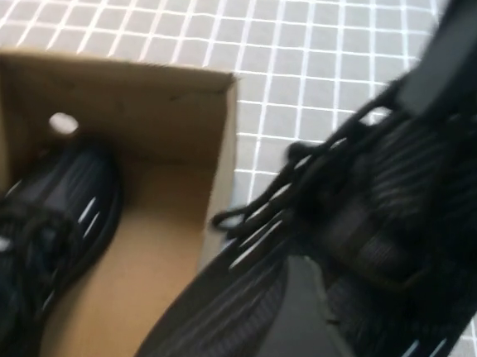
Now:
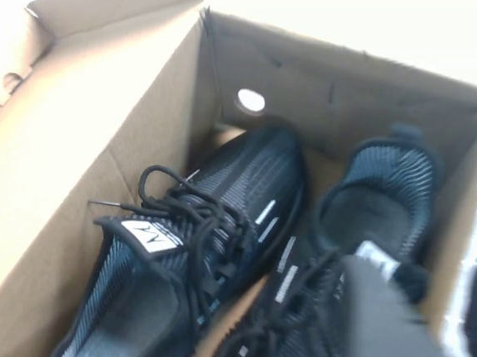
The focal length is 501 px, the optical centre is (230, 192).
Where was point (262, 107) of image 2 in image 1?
[77, 125]
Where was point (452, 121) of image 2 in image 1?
[212, 103]
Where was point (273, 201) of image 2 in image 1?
[94, 198]
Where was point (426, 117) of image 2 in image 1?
[194, 105]
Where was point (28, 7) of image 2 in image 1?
out of view
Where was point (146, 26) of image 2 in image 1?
out of view
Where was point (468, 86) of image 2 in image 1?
[208, 73]
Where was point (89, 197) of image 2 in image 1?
out of view
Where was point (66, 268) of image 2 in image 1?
out of view
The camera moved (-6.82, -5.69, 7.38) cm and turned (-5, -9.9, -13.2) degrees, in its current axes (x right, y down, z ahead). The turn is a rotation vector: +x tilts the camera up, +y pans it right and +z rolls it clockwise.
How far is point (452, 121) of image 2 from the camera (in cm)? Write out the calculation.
Match in image 1: (212, 103)
Lens distortion: small
Corrected for the turn = (212, 103) rotated by (5, 9.9, 13.2) degrees = (326, 64)
Shift in x = 326 - 452 = -126 px
Pixels from centre = 326 - 230 = 96 px
Depth = (focal length * move right - pixels from centre * move ahead) / shift = (501 * (-6.82) - 96 * 7.38) / (-126) = (-3416.82 - 708.48) / (-126) = -4125.3 / (-126) = 32.7 cm
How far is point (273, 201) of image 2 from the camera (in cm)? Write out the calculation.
Match in image 1: (94, 198)
Lens distortion: small
Corrected for the turn = (94, 198) rotated by (5, 9.9, 13.2) degrees = (190, 134)
Shift in x = 190 - 273 = -83 px
Pixels from centre = 190 - 230 = -40 px
Depth = (focal length * move right - pixels from centre * move ahead) / shift = (501 * (-6.82) - (-40) * 7.38) / (-83) = (-3416.82 - (-295.2)) / (-83) = -3121.62 / (-83) = 37.6 cm
